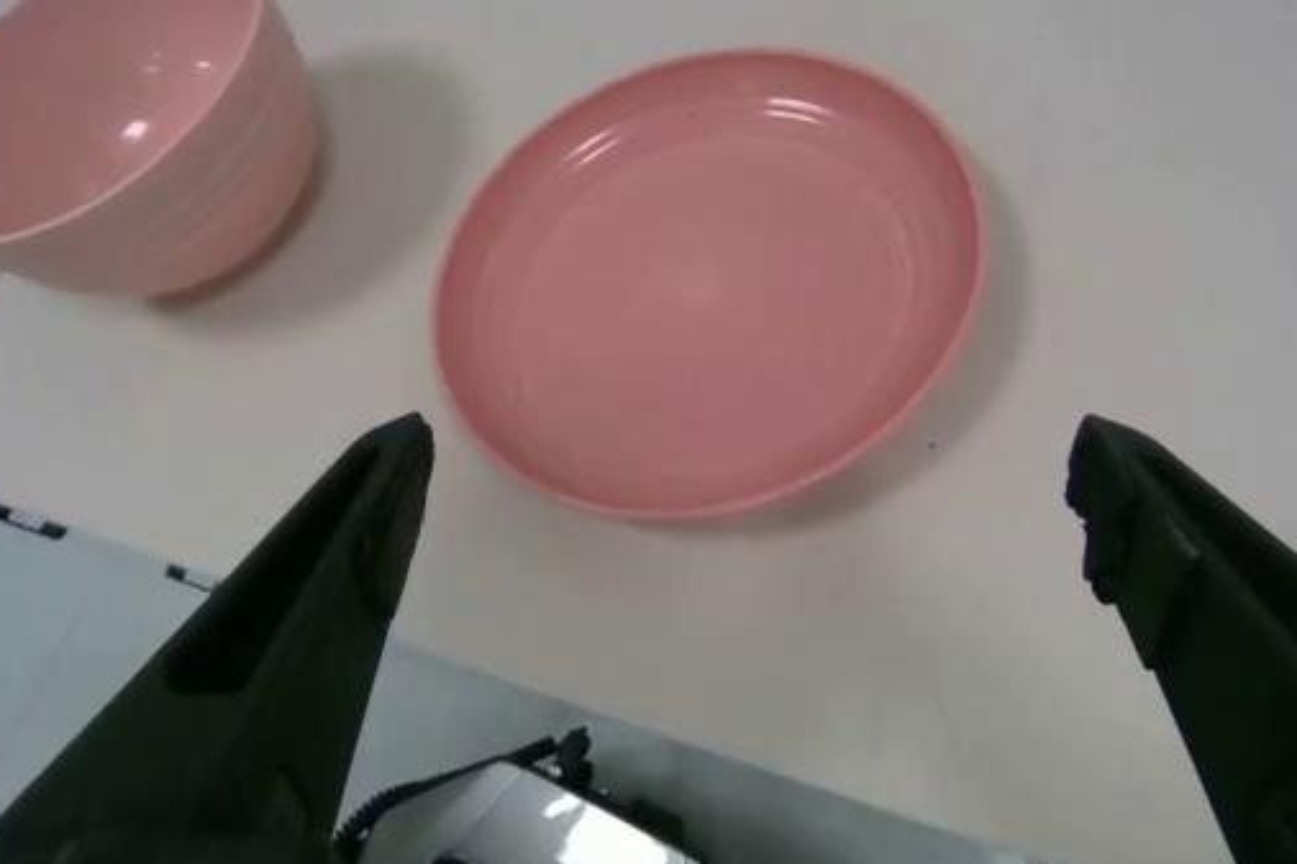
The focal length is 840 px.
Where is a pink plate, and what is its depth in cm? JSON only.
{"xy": [711, 273], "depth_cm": 26.9}
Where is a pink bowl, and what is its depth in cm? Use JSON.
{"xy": [106, 162], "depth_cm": 34.2}
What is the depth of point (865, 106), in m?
0.251
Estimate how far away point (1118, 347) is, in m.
0.219
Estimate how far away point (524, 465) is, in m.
0.244
